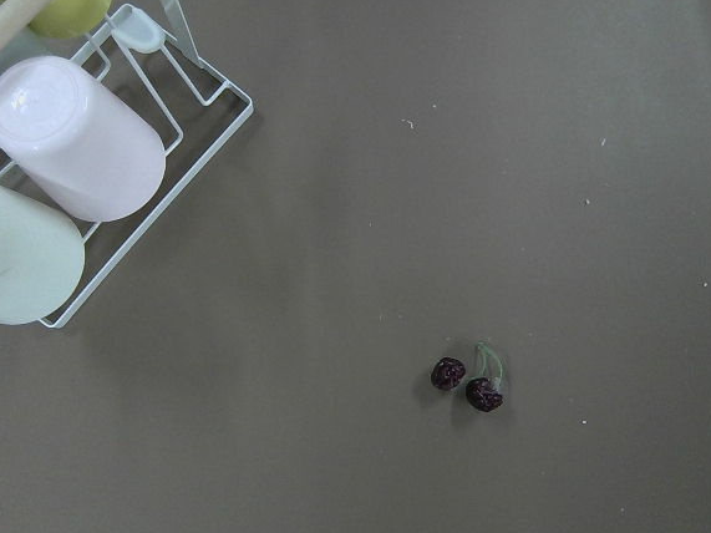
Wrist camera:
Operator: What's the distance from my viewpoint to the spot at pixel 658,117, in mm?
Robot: approx. 496 millimetres
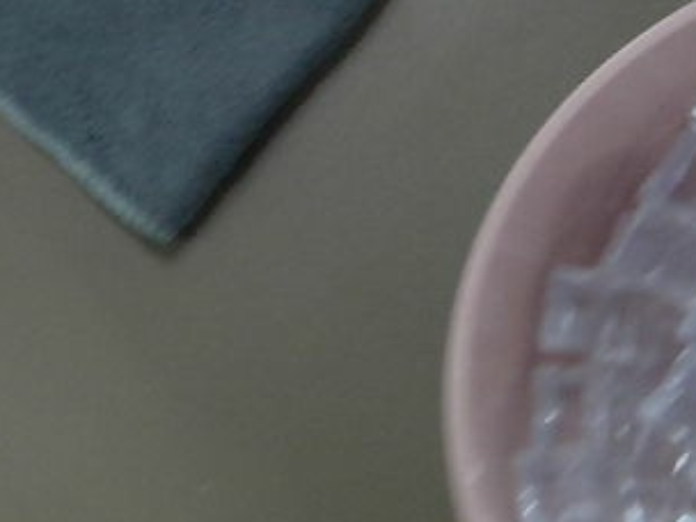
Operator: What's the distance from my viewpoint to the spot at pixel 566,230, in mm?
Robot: approx. 250 millimetres
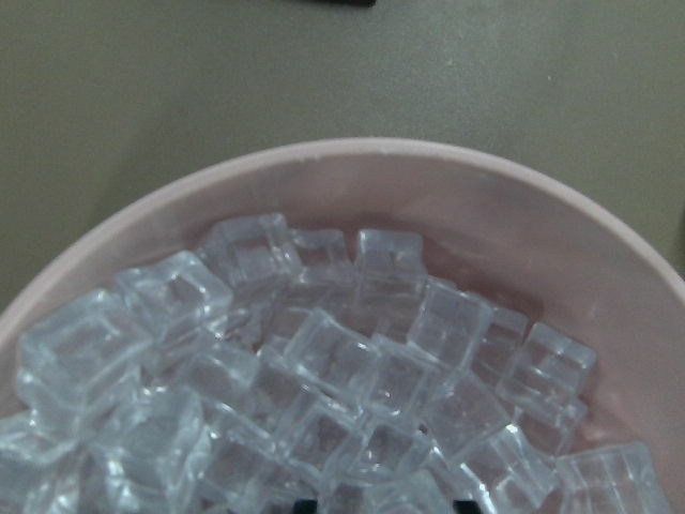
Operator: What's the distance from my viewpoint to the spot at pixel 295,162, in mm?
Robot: approx. 111 millimetres
